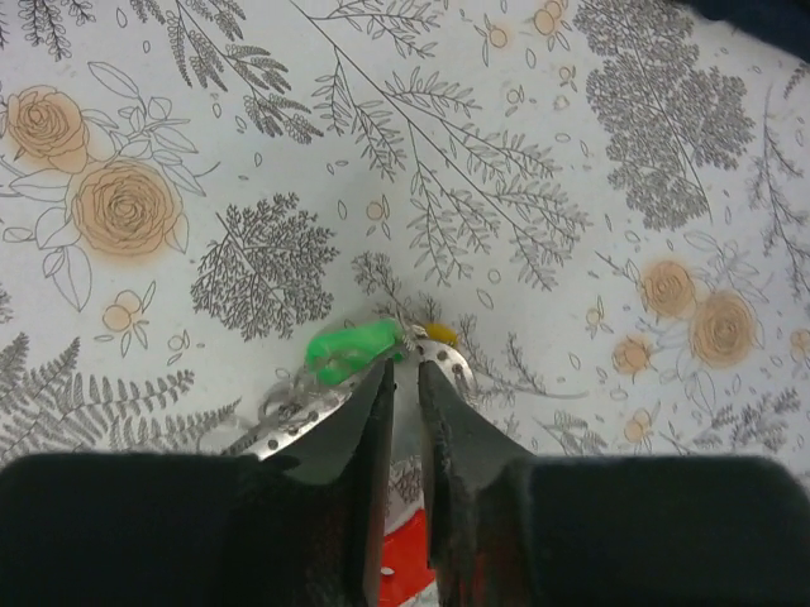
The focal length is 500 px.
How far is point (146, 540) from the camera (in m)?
0.031
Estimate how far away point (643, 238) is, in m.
0.244
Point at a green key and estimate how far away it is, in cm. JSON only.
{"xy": [352, 348], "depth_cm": 20.2}
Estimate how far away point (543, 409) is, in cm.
23.9
